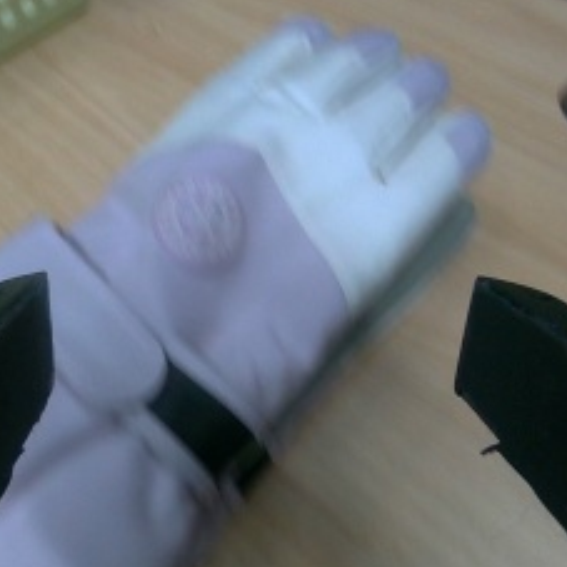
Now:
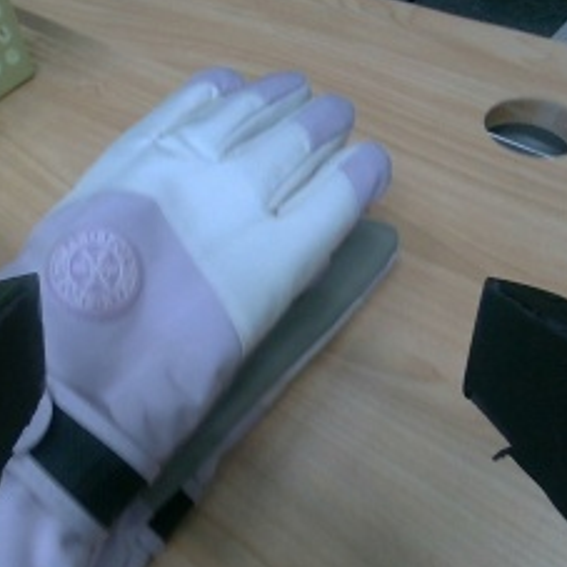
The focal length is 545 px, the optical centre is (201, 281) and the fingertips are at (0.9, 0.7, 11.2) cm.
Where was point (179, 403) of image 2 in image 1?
[286, 362]
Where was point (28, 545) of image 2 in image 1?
[145, 493]
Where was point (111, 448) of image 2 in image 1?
[222, 403]
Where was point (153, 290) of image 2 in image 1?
[256, 247]
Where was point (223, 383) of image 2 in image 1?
[331, 346]
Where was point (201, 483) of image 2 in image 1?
[279, 443]
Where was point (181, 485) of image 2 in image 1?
[266, 444]
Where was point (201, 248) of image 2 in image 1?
[306, 208]
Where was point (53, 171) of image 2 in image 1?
[111, 113]
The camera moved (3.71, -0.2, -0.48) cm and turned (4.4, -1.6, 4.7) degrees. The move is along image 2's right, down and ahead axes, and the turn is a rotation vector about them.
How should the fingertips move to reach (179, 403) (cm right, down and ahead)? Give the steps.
In image 1: (286, 362)
Lens distortion: small
Corrected for the turn = (286, 362) rotated by (-4.4, 1.6, -4.7) degrees = (311, 398)
Shift in x = 311 - 179 = 132 px
Pixels from centre = 311 - 201 = 110 px
Depth = (focal length * move right - pixels from centre * move ahead) / shift = (545 * 3.71 - 110 * (-0.48)) / 132 = (2021.95 - (-52.8)) / 132 = 2074.75 / 132 = 15.7 cm
Right of the camera = (x - centre x) * depth / focal length = (179 - 201) * 15.7 / 545 = -0.6 cm
Down from the camera = (y - centre y) * depth / focal length = (403 - 281) * 15.7 / 545 = 3.5 cm
From the fingertips = (right, down, depth) - fingertips = (-0.6, 3.5, 15.7) - (0.9, 0.7, 11.2) = (-1.5, 2.8, 4.5) cm
Between the fingers? no
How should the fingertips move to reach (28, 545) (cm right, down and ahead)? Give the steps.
In image 1: (145, 493)
Lens distortion: small
Corrected for the turn = (145, 493) rotated by (-4.4, 1.6, -4.7) degrees = (179, 546)
Shift in x = 179 - 28 = 151 px
Pixels from centre = 179 - 201 = -22 px
Depth = (focal length * move right - pixels from centre * move ahead) / shift = (545 * 3.71 - (-22) * (-0.48)) / 151 = (2021.95 - 10.56) / 151 = 2011.39 / 151 = 13.3 cm
Right of the camera = (x - centre x) * depth / focal length = (28 - 201) * 13.3 / 545 = -4.2 cm
Down from the camera = (y - centre y) * depth / focal length = (545 - 281) * 13.3 / 545 = 6.4 cm
From the fingertips = (right, down, depth) - fingertips = (-4.2, 6.4, 13.3) - (0.9, 0.7, 11.2) = (-5.1, 5.7, 2.1) cm
Between the fingers? no
